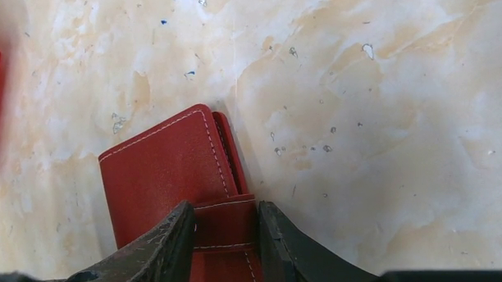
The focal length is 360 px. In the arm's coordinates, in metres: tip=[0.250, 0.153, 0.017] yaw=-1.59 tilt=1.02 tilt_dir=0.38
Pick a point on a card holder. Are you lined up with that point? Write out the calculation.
Card holder: pixel (161, 166)
Where the gripper would land if lowered vertically: (228, 208)
Offset right in the picture ≈ -0.036 m
Offset up in the picture ≈ 0.017 m
Picture right, in the arm's axes = (cos(yaw), sin(yaw)) = (cos(-1.59), sin(-1.59)) = (-0.019, -1.000)
Picture up, in the arm's axes = (-sin(yaw), cos(yaw)) = (1.000, -0.019)
Move = offset right · picture right + offset up · picture up = -0.036 · (-0.019, -1.000) + 0.017 · (1.000, -0.019) = (0.018, 0.036) m
Goal = tip + move = (0.250, 0.153) + (0.018, 0.036) = (0.268, 0.189) m
Distance to move = √(0.018² + 0.036²) = 0.040 m
Lined up (within 0.02 m)? 0.040 ≥ 0.02, so no
